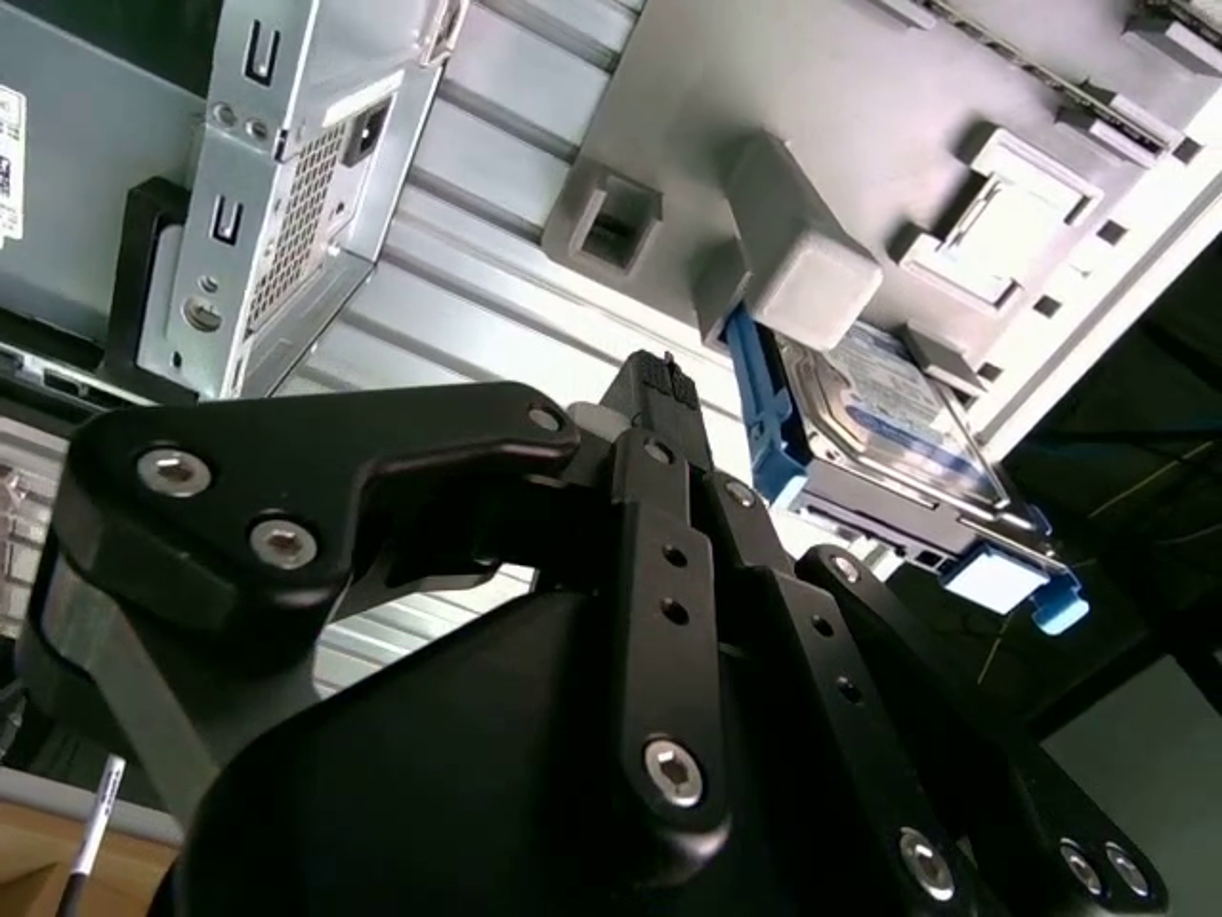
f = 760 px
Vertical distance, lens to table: 0.337m
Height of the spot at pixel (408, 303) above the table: 0.000m
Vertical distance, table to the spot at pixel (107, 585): 0.290m
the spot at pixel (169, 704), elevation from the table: 0.299m
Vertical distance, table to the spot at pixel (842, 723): 0.288m
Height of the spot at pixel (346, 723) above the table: 0.300m
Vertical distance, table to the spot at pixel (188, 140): 0.158m
